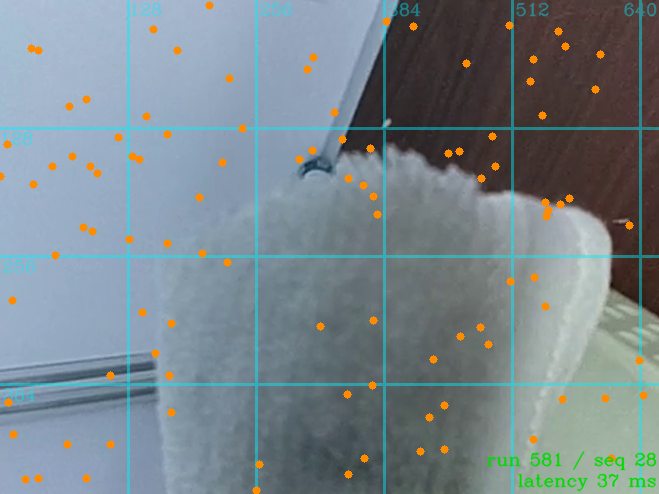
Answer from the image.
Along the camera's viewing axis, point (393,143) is 31.5 cm out.
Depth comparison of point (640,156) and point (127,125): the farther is point (127,125).
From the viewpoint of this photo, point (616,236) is 20.4 cm away.
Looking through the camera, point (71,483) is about 33.1 cm away.
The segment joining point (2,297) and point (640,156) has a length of 38.5 cm.
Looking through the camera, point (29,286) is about 33.6 cm away.
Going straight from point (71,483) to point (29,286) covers 14.4 cm.
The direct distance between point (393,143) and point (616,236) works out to 14.8 cm.
